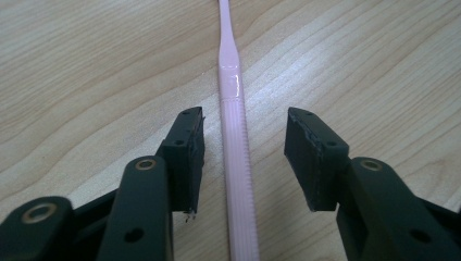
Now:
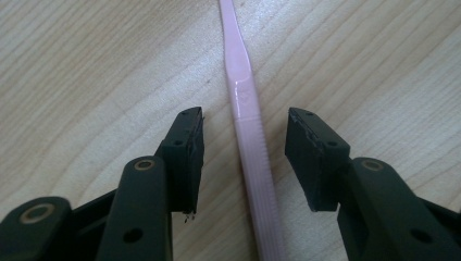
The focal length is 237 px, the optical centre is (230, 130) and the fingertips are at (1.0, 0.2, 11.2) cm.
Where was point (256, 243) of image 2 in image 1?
[234, 242]
